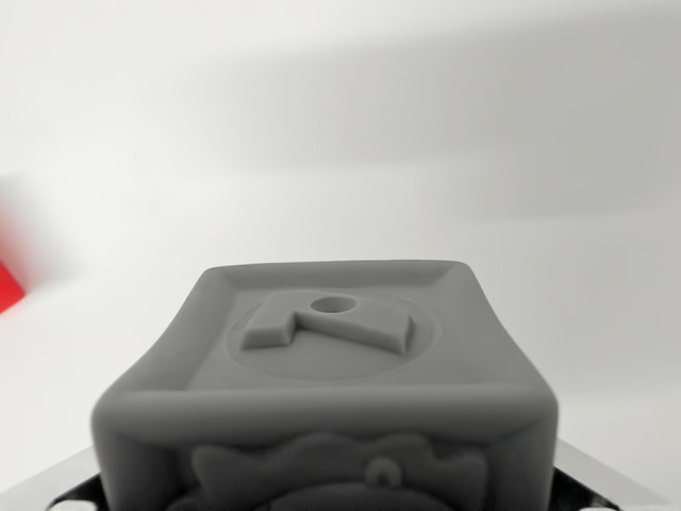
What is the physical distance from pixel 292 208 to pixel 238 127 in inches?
1.67

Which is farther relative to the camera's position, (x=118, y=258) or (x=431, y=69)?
(x=118, y=258)

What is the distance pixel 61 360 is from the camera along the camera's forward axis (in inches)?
10.63

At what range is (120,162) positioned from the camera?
24.3 cm

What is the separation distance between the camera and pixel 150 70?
0.761 feet

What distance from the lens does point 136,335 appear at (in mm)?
266

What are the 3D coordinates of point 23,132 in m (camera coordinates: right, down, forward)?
(-0.144, -0.055, 0.240)

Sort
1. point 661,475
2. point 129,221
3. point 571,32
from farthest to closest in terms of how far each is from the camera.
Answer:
1. point 661,475
2. point 129,221
3. point 571,32

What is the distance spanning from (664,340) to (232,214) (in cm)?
21.7

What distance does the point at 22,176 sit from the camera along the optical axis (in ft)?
0.804

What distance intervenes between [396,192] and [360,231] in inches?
0.97

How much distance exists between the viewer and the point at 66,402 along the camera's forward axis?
0.908ft

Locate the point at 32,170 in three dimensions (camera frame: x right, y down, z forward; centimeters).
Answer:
(-14.2, -3.9, 24.4)

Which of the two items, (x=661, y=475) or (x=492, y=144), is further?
(x=661, y=475)

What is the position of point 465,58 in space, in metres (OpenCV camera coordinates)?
(0.049, -0.085, 0.230)

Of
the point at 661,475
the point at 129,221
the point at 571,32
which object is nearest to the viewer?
the point at 571,32

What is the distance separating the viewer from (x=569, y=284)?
25.7 cm

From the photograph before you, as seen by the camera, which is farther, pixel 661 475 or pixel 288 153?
pixel 661 475

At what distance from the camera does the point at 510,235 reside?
0.823 ft

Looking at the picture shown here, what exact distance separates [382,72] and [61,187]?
15.3 cm

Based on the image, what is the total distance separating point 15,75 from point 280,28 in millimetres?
116

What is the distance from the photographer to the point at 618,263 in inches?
10.01

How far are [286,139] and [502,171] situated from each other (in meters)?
0.098
